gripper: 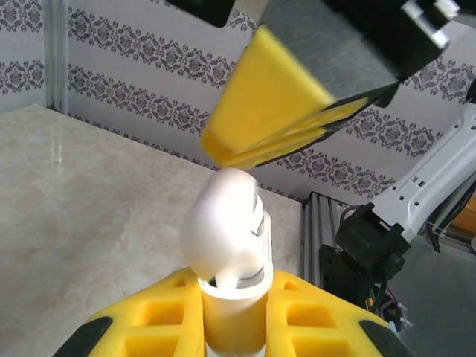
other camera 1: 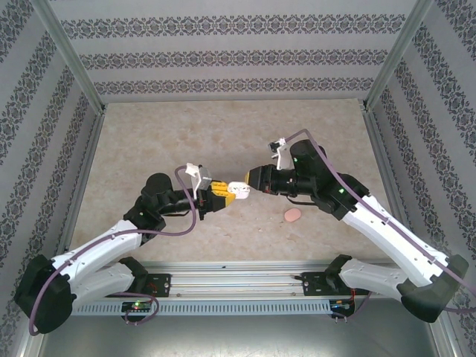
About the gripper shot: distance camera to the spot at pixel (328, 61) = 99 mm.
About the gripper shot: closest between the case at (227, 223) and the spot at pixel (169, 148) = The case at (227, 223).
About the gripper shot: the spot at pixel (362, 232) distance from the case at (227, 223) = 373 mm.
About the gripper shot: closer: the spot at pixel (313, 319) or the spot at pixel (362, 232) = The spot at pixel (313, 319).
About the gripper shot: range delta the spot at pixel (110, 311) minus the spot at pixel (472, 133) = -290 mm.
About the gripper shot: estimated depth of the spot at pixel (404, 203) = 377 mm.
